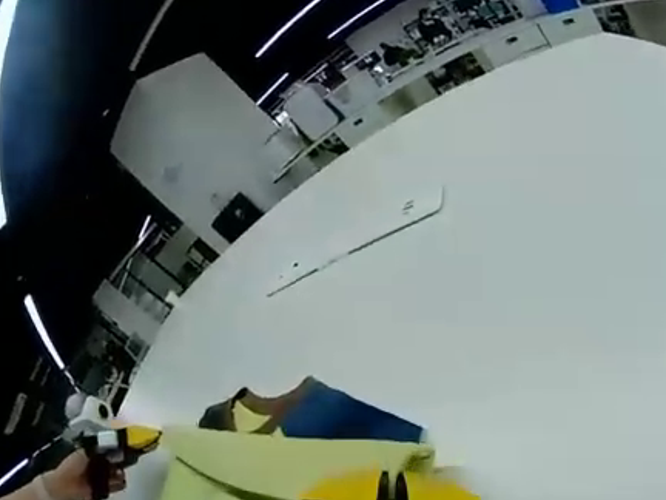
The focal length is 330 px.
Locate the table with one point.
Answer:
(617,232)

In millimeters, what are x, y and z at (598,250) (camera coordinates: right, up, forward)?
(148, 8, 140)

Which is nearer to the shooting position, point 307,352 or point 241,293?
point 307,352

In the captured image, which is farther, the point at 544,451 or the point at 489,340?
the point at 489,340

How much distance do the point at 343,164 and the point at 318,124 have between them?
5.060 feet

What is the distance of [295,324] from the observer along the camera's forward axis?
0.34m

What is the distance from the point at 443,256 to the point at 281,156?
2.41m

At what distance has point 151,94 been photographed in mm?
2344

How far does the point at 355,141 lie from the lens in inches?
84.31

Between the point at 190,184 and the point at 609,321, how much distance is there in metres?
3.10

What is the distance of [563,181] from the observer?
20.3cm

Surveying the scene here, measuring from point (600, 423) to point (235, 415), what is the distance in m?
0.30

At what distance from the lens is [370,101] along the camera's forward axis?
79.49 inches

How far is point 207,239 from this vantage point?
10.190 ft

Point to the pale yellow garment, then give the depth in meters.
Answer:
(247, 486), 0.165 meters

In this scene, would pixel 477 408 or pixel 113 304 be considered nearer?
pixel 477 408

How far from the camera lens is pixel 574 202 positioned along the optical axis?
0.590 feet

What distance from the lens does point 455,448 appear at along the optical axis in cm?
12.2

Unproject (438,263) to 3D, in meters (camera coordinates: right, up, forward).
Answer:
(0.081, -0.009, 0.241)
